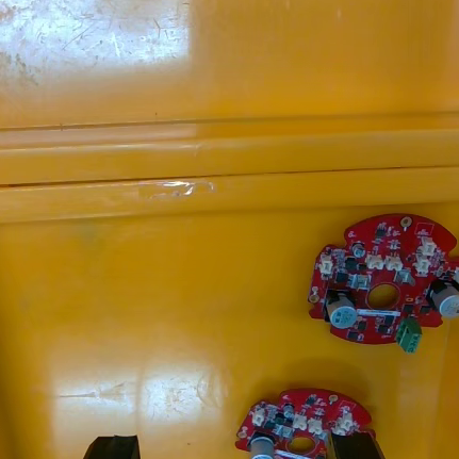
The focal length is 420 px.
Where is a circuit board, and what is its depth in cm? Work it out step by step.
Position in the image: (409, 257)
Edges: (312, 303), (448, 256)
Size in the image = sqrt((448 - 312)^2 + (303 - 256)^2) = 144 px
Actual size ≈ 8.3 cm
Distance = focal length * actual size / size in the image = 420 * 8.3 / 144 = 24.2 cm
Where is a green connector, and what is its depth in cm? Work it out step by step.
Position in the image: (409, 332)
Edges: (403, 351), (414, 319)
Size in the image = sqrt((414 - 403)^2 + (351 - 319)^2) = 34 px
Actual size ≈ 2.1 cm
Distance = focal length * actual size / size in the image = 420 * 2.1 / 34 = 25.9 cm
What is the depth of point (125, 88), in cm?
21.9
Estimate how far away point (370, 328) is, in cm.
26.5
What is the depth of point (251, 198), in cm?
17.6
